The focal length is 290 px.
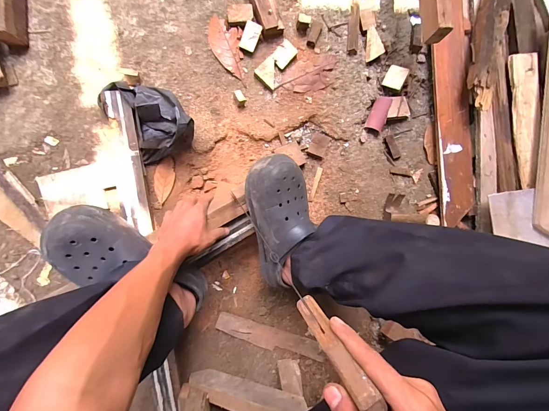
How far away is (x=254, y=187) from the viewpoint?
0.497m

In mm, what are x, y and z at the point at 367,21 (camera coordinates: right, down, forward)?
(238, -472, 733)

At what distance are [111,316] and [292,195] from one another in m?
0.330

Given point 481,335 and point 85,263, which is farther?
point 85,263

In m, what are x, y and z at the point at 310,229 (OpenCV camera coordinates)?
(0.066, 0.043, 0.515)

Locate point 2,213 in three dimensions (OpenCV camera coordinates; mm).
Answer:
(-558, 17, 602)

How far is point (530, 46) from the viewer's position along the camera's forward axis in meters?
0.726

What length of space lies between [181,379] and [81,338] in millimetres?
510

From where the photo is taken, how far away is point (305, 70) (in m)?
0.698

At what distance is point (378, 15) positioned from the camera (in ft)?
2.445

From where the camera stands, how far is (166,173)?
66.3 centimetres

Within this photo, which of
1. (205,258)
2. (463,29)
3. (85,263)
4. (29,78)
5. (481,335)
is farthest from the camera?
(463,29)

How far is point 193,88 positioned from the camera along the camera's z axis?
0.669 m

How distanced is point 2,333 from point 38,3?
71.3cm

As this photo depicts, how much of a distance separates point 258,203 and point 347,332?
0.972 feet

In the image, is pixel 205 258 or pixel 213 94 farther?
pixel 213 94

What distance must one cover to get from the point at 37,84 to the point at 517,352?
898 mm

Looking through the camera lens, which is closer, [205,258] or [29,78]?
[205,258]

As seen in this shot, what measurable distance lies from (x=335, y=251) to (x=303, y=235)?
67 millimetres

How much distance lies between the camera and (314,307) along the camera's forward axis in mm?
283

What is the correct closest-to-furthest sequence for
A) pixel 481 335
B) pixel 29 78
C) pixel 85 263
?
pixel 481 335, pixel 85 263, pixel 29 78

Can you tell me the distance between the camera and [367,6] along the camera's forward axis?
2.415ft

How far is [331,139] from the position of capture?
0.705 meters
